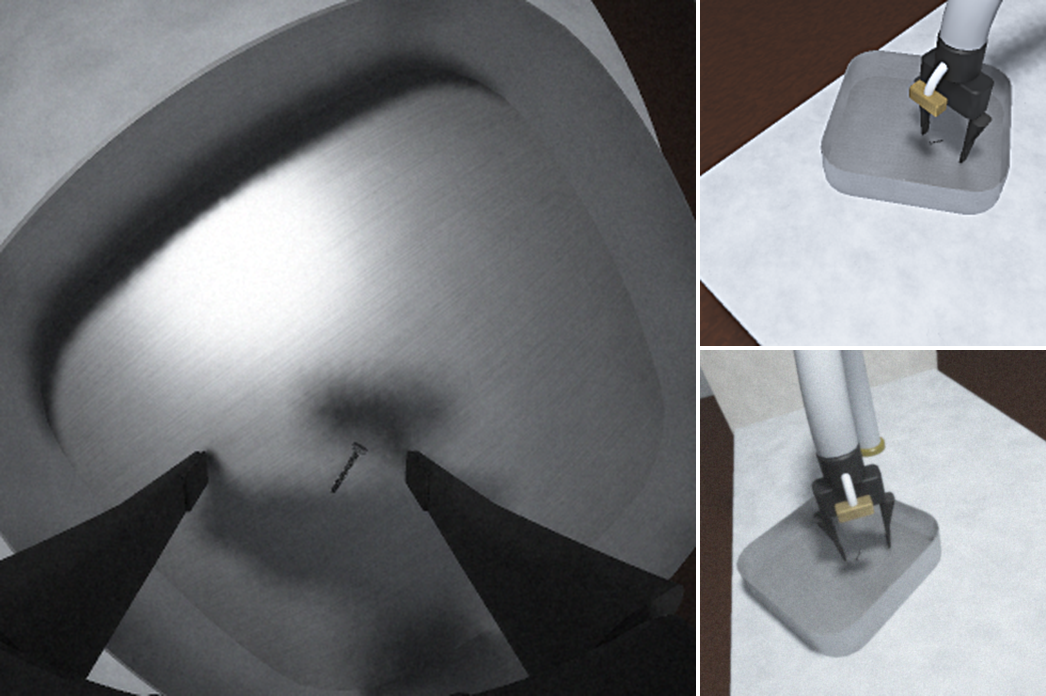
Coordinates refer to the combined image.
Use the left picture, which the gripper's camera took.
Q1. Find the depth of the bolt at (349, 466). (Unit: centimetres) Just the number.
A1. 15.5

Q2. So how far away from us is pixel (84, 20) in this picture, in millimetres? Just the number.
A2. 126

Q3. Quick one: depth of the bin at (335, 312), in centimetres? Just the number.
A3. 15.5

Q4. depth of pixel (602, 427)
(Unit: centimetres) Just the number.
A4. 17.7

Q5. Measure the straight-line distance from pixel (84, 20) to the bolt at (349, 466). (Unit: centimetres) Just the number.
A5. 32.6

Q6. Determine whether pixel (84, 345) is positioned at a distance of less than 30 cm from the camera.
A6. Yes

